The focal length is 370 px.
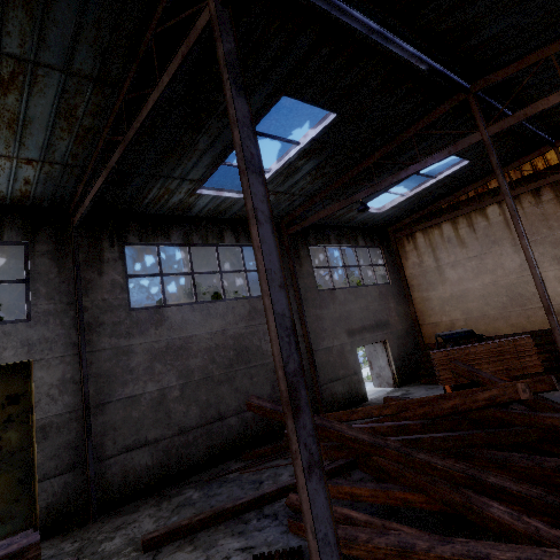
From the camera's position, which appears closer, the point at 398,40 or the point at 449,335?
the point at 398,40

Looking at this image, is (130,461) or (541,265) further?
(541,265)

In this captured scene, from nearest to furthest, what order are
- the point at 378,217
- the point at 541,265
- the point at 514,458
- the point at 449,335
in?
the point at 514,458 → the point at 449,335 → the point at 541,265 → the point at 378,217

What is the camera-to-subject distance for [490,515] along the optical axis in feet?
16.7

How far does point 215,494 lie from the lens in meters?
9.27

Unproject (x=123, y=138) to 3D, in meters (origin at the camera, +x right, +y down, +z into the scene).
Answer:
(-2.95, -2.68, 6.53)

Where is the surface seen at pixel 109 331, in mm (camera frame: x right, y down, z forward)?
(-4730, 1363, 10052)

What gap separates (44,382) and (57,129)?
5959 mm

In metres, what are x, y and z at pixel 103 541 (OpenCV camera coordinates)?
(-3.64, 5.30, 7.85)

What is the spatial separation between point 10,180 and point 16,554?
781cm

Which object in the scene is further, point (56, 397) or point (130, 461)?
point (130, 461)

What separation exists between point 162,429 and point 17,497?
3.39 meters

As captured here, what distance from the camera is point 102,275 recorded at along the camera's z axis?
33.5 feet

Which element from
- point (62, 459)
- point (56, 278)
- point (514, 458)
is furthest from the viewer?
point (56, 278)

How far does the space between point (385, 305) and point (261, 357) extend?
8.18m

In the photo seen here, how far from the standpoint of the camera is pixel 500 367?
1098cm

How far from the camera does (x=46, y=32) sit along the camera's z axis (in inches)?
202

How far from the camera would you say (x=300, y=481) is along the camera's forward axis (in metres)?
3.32

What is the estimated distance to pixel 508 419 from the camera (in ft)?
23.6

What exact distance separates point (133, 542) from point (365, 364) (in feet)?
73.3

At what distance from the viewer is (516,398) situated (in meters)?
6.02

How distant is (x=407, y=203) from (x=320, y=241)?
4672mm

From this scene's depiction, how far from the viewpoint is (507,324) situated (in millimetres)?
16865
